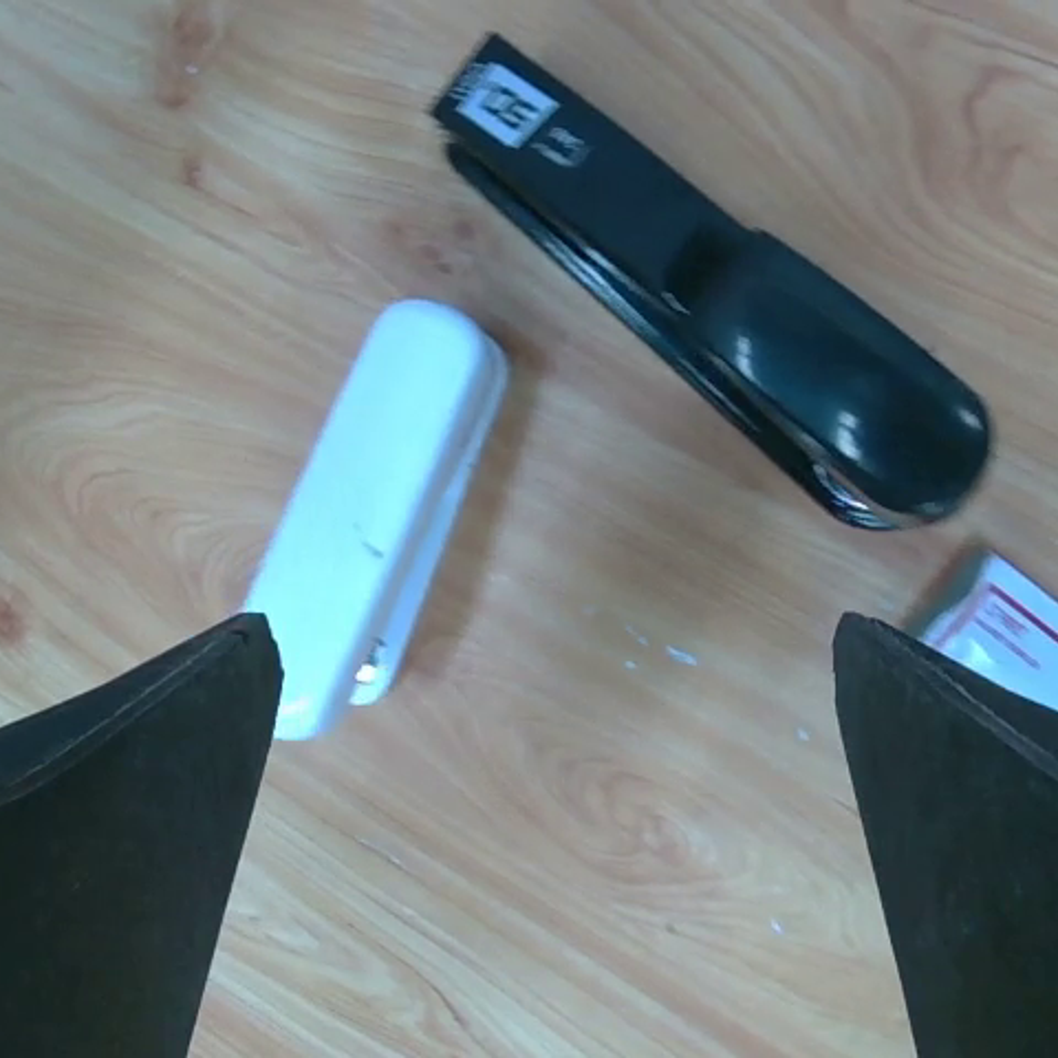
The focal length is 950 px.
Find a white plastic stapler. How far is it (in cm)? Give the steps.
Pixel: (380, 508)
Edges: (281, 740), (449, 306)
Apparent span = √((449 − 281)² + (740 − 306)²) = 465 px
True span ≈ 10.3 cm
Depth = focal length × true span ÷ apparent span = 950 × 10.3 ÷ 465 = 21.0 cm
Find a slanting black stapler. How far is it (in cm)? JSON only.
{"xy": [732, 331], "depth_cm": 18.2}
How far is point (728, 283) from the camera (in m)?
0.184
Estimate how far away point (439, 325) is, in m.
0.214
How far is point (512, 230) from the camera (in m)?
0.247
